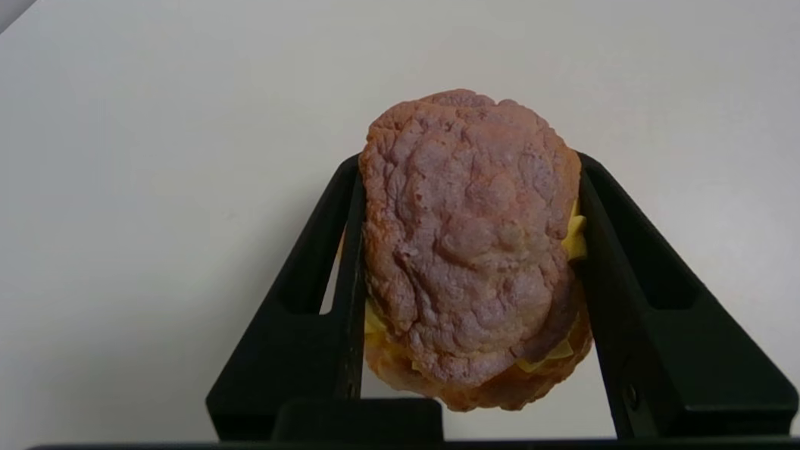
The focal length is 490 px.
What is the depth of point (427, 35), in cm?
21.8
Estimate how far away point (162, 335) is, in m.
0.189
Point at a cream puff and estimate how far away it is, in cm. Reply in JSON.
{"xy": [470, 246], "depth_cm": 8.9}
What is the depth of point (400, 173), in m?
0.099
